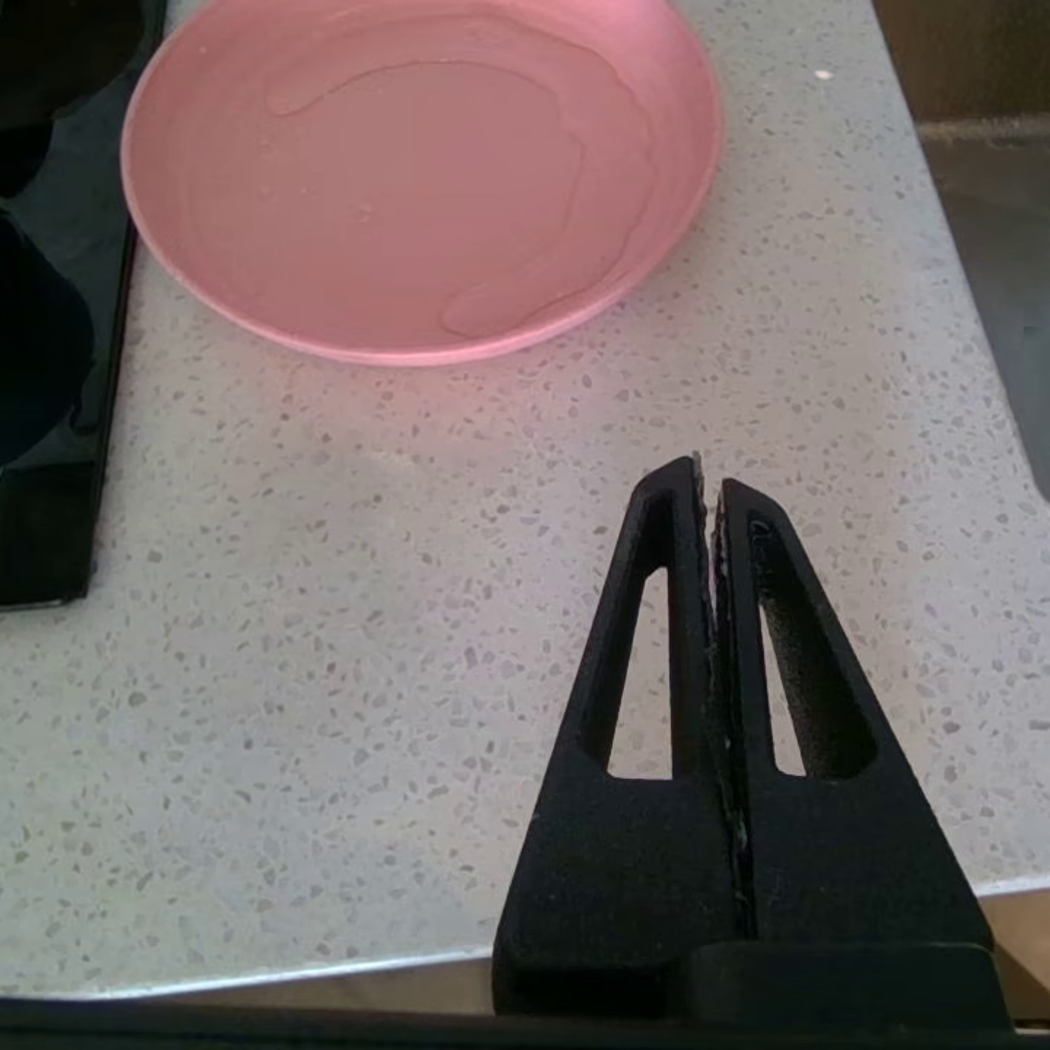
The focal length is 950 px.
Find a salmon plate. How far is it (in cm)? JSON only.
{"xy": [422, 168], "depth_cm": 35.2}
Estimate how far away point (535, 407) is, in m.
0.313
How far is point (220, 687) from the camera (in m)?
0.271
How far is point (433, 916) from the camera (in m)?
0.247
